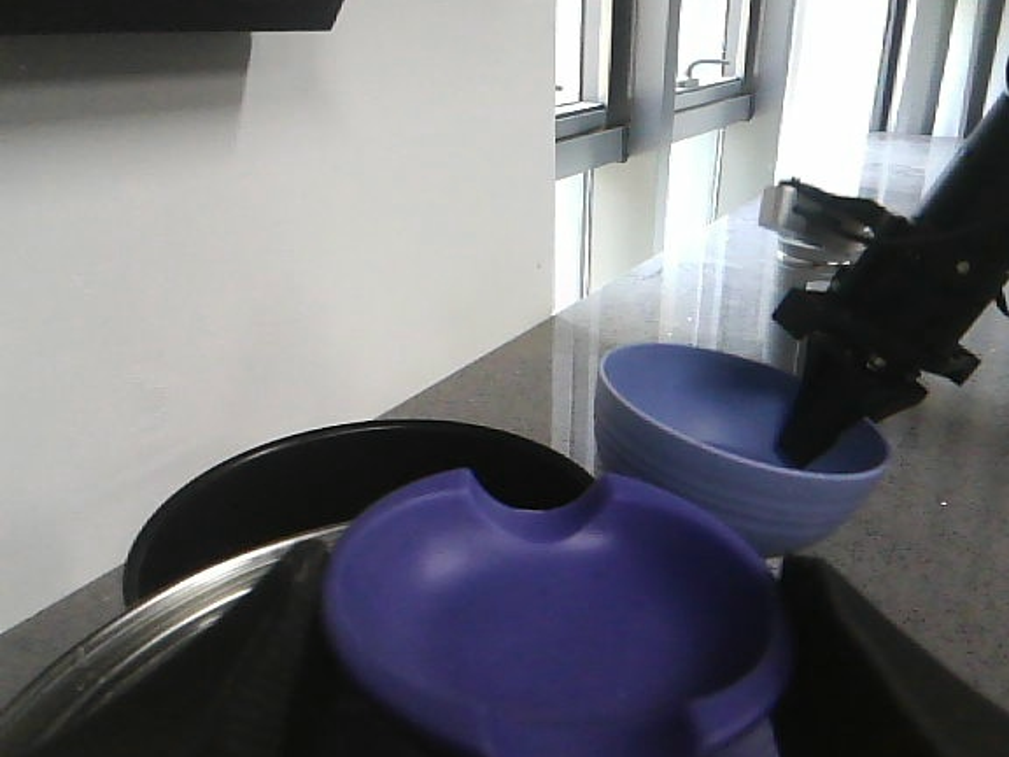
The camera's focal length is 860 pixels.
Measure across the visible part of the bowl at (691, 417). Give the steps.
Physical size ≈ 13.5 cm
Opposite edges: (601, 369), (855, 507)
Size in pixels = √((855 − 601)² + (507 − 369)²) = 289 px
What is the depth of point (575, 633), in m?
0.104
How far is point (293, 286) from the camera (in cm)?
58.4
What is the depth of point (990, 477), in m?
0.639
